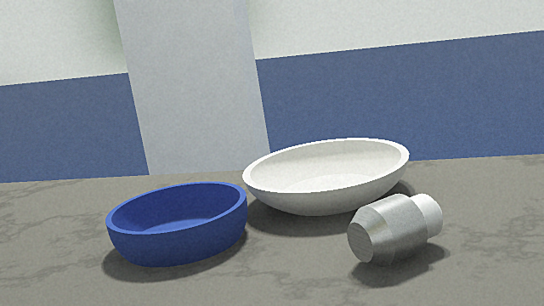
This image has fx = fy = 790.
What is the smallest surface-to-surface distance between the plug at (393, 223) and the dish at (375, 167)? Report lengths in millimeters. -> ~31 mm
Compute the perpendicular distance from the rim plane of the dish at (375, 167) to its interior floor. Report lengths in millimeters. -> ~15 mm
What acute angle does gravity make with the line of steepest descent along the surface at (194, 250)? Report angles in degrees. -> ~18 degrees
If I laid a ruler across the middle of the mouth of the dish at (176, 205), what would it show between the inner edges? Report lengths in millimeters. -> ~60 mm
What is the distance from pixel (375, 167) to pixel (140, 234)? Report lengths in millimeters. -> ~136 mm
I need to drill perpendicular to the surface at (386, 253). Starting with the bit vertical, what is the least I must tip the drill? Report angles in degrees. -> ~74 degrees
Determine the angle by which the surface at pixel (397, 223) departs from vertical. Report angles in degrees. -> ~34 degrees
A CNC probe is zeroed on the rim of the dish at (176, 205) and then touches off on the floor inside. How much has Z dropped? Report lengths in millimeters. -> ~16 mm
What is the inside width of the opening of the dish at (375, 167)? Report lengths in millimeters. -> ~76 mm
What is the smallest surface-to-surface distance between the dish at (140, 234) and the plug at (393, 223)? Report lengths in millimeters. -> ~58 mm
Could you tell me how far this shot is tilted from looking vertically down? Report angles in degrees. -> ~74 degrees
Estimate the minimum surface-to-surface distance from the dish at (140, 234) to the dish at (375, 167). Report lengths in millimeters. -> ~4 mm
